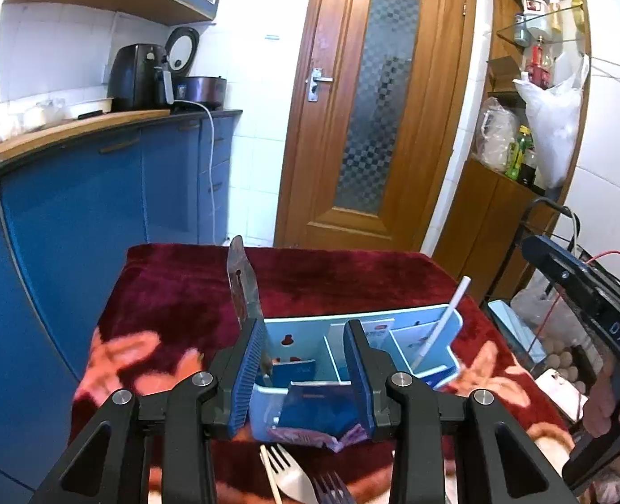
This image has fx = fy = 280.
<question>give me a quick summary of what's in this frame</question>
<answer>A black gripper reaches toward a light blue divided organizer on a dark red floral cloth, with forks nearby, in a kitchen with blue cabinets and a wooden door.</answer>
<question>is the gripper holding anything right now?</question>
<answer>No, the jaws are open with nothing gripped between them.</answer>
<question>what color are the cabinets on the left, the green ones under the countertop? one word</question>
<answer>Blue</answer>
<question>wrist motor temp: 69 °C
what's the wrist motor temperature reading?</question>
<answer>69 °C</answer>
<question>Between the metal blade @ x=242, y=280 and the white stick @ x=441, y=320, how much farther out is the latter? Report lengths in inches.</question>
<answer>around 2.7 in</answer>
